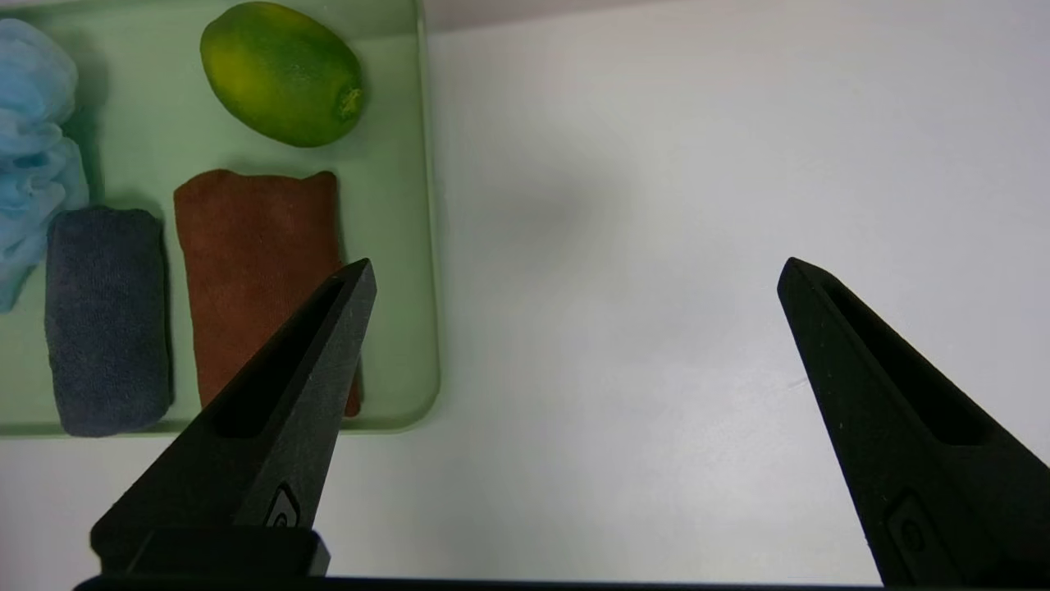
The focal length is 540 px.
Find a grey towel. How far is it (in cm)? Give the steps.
Pixel: (107, 321)
Endpoints: (101, 206), (113, 434)
Apparent span = √((113 − 101)² + (434 − 206)²) = 228 px
True span ≈ 12.8 cm
Distance = focal length × true span / apparent span = 540 × 12.8 / 228 = 30.3 cm
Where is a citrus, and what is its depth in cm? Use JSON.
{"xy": [281, 72], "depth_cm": 25.1}
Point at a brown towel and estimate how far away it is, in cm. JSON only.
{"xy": [245, 246], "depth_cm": 26.9}
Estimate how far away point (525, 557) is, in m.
0.31
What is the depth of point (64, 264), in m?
0.28
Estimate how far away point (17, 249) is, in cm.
31.4
